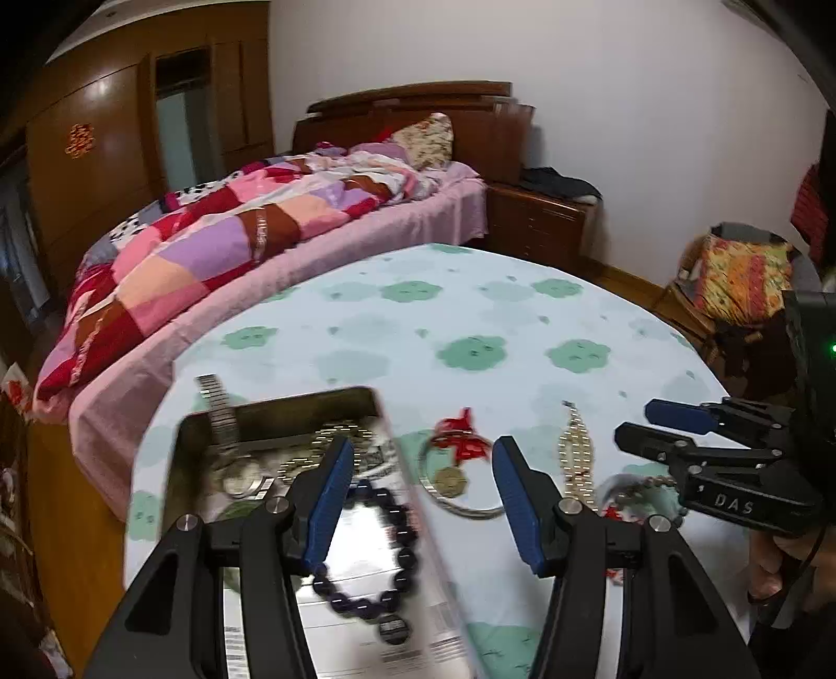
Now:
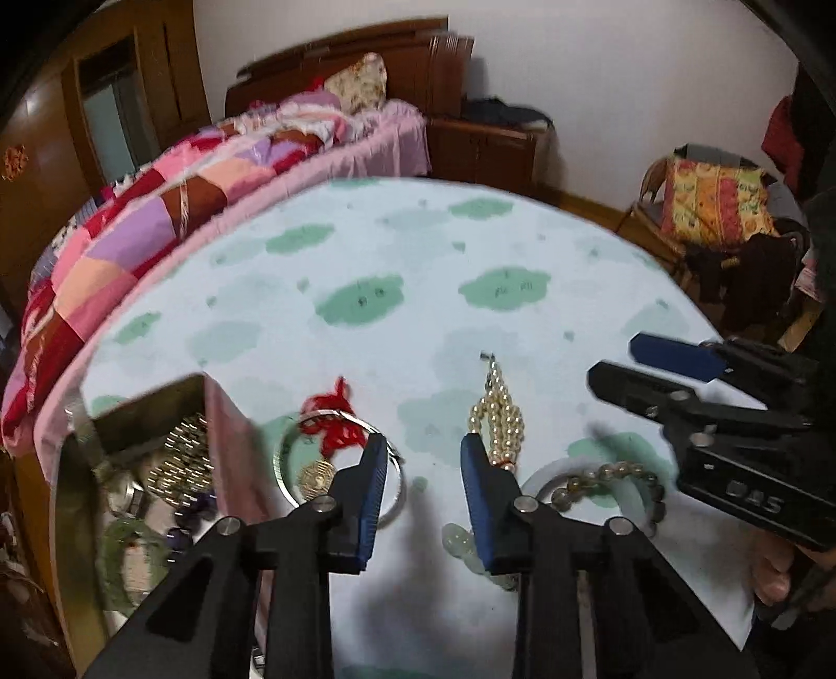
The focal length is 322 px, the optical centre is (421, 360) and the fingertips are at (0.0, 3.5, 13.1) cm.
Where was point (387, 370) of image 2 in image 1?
[499, 406]
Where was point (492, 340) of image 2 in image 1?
[571, 393]
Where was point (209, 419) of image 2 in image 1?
[387, 423]
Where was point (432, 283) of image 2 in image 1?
[526, 346]
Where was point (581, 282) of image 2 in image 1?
[632, 355]
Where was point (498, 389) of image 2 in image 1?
[578, 426]
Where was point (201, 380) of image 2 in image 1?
[369, 393]
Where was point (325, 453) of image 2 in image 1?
[456, 461]
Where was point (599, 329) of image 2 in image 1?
[643, 391]
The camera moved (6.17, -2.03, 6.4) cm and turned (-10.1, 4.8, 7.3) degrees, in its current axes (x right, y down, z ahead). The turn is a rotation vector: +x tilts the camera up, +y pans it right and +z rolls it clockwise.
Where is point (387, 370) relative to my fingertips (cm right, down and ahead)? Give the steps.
Same point in image 1: (499, 406)
Lens distortion: small
With the camera's turn undone = (499, 406) rotated by (10.1, -4.8, -7.3) degrees = (472, 340)
Parallax in x = 472 - 387 = 85 px
Pixels from centre = 472 - 421 = 51 px
Depth = (focal length * move right - pixels from centre * move ahead) / parallax = (322 * 6.17 - 51 * 6.4) / 85 = (1986.74 - 326.4) / 85 = 1660.34 / 85 = 19.5 cm
Right of the camera = (x - centre x) * depth / focal length = (387 - 421) * 19.5 / 322 = -2.1 cm
Down from the camera = (y - centre y) * depth / focal length = (370 - 360) * 19.5 / 322 = 0.6 cm
From the fingertips = (right, down, depth) - fingertips = (-2.1, 0.6, 19.5) - (0.0, 3.5, 13.1) = (-2.1, -2.9, 6.4) cm
Between the fingers? no
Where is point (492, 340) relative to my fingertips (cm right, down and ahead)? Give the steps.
Same point in image 1: (571, 393)
Lens distortion: too large to triangulate
Depth ~ 19.9 cm
Right of the camera = (x - centre x) * depth / focal length = (492 - 421) * 19.9 / 322 = 4.4 cm
Down from the camera = (y - centre y) * depth / focal length = (340 - 360) * 19.9 / 322 = -1.2 cm
From the fingertips = (right, down, depth) - fingertips = (4.4, -1.2, 19.9) - (0.0, 3.5, 13.1) = (4.4, -4.7, 6.8) cm
Between the fingers? no
